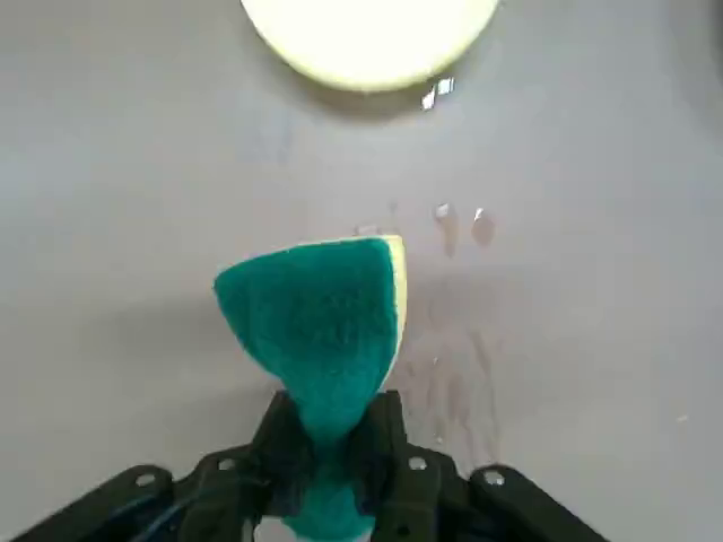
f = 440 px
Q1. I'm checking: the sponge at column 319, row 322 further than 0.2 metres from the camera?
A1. No.

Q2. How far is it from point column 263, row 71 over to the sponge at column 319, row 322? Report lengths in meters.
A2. 0.174 metres.

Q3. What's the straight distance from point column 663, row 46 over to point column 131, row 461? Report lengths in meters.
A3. 0.390 metres.

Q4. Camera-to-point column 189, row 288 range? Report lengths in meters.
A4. 0.253 metres.

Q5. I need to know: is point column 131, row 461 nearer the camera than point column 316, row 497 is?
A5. No.

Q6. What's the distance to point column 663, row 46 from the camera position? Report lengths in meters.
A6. 0.234 metres.

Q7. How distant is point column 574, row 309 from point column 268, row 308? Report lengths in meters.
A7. 0.202 metres.

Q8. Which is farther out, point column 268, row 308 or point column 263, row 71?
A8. Point column 263, row 71.

